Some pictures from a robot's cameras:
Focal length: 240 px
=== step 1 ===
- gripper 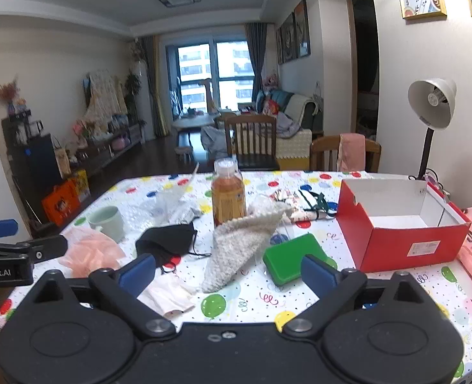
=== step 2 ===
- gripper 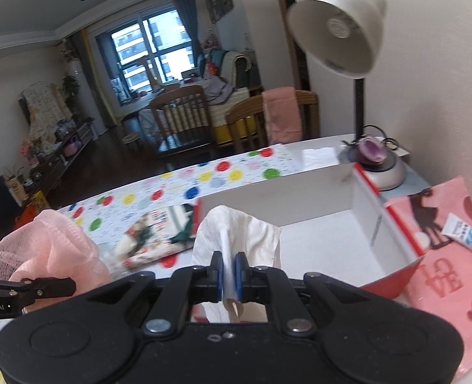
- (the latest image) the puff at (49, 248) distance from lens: 14 centimetres.
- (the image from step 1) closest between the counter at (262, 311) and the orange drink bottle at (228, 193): The counter.
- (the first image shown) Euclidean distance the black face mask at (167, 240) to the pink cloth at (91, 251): 17 centimetres.
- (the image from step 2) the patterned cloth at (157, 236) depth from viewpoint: 45 centimetres.
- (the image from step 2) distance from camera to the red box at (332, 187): 39 centimetres.
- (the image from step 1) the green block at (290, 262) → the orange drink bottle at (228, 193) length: 16 centimetres.
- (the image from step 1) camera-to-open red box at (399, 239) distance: 34 centimetres.
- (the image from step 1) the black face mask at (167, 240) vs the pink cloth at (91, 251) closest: The pink cloth.
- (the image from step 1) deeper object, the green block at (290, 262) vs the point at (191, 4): The point at (191, 4).
